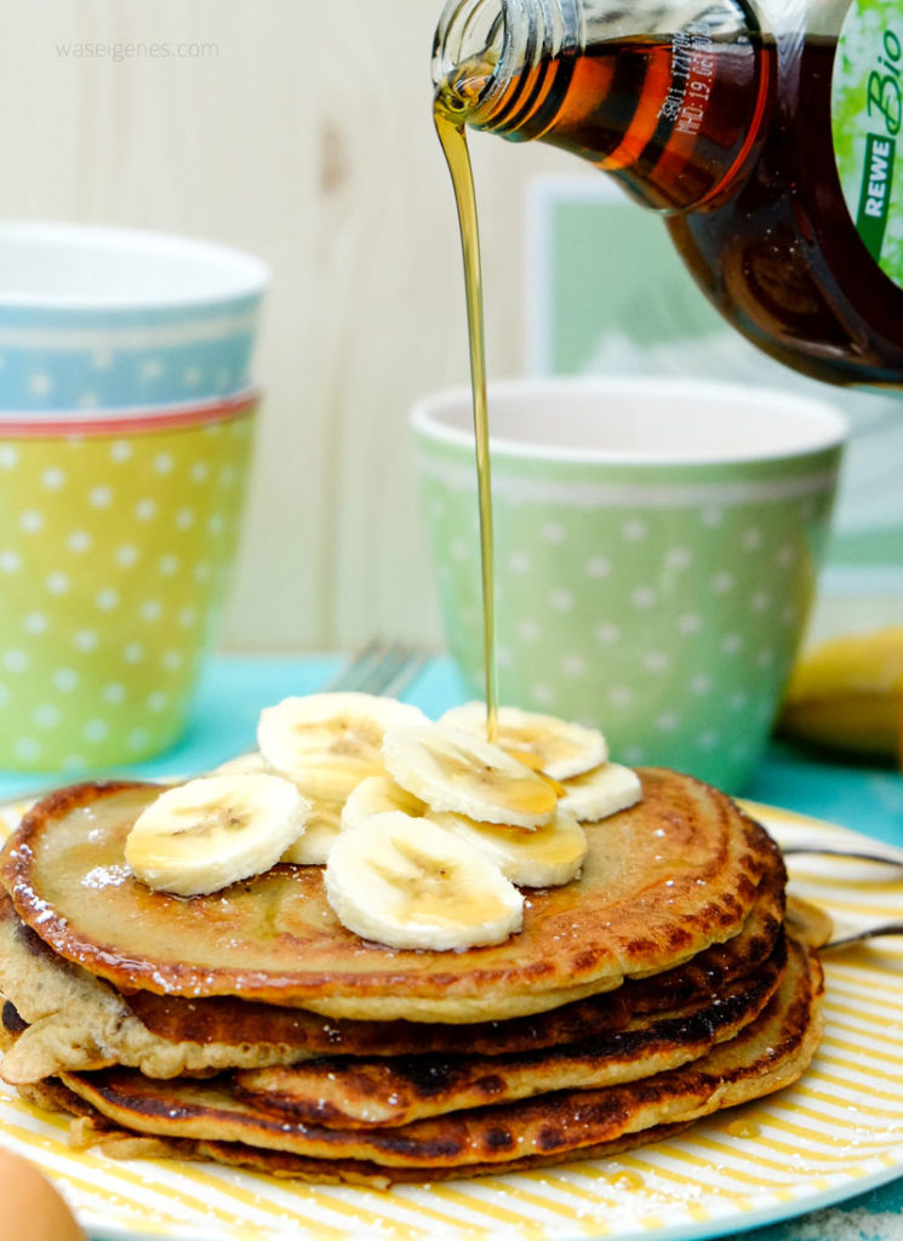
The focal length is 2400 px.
Question: How long is it, the sliced banana on pancake located at <419, 887> in millimeters?
Answer: 32 millimeters.

Question: Tell me the distance from the viewpoint to the sliced banana on pancake located at <419, 887>. Measure in millimeters.
Answer: 386 millimeters.

